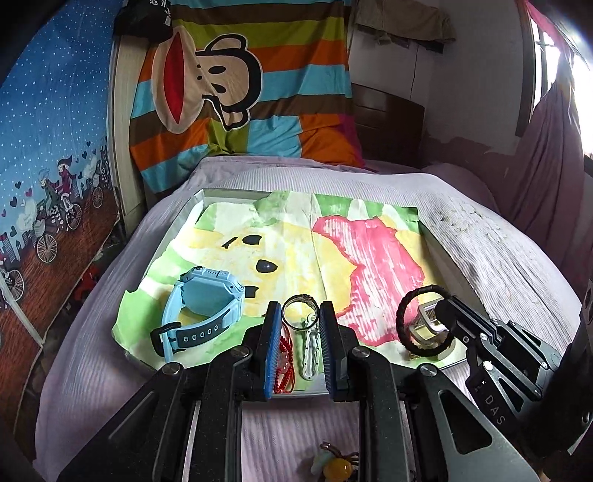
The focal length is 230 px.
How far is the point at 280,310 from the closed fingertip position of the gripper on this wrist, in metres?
0.020

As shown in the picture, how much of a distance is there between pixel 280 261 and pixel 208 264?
77 millimetres

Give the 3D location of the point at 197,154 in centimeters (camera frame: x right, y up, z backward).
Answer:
(-48.5, 45.9, -95.4)

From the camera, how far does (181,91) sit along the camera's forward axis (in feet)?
2.754

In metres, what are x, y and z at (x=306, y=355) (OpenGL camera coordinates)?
(0.007, -0.083, -0.167)

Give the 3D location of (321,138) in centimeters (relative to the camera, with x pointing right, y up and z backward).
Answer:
(12.5, 59.2, -110.0)

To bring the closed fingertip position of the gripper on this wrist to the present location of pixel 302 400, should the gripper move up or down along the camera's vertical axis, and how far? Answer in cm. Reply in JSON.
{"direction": "down", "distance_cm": 7.4}

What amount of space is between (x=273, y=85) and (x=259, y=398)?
1.407m

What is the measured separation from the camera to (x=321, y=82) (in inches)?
42.23

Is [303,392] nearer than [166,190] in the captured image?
Yes

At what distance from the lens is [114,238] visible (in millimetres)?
962

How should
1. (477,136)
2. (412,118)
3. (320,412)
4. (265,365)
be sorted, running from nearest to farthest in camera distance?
(265,365)
(320,412)
(477,136)
(412,118)

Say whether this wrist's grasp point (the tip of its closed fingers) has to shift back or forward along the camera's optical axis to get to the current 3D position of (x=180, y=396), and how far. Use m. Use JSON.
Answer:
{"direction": "back", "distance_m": 0.077}

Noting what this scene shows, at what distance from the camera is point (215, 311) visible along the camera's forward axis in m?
0.164

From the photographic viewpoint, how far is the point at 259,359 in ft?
0.240

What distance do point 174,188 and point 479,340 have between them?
126.2 centimetres

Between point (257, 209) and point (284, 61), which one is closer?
point (257, 209)

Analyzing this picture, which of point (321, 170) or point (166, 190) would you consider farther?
point (166, 190)

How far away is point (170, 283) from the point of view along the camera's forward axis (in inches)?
7.23

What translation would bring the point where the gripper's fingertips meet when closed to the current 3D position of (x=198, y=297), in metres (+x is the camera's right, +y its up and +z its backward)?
(-0.076, -0.001, -0.029)

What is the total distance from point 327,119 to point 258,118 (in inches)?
15.28

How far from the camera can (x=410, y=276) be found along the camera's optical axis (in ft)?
0.886

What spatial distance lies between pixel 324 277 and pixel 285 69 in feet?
4.410

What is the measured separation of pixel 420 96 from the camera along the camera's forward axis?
1249 mm

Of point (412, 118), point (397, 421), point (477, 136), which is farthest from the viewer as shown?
point (412, 118)

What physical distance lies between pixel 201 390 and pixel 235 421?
22 mm

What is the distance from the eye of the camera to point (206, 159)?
949 millimetres
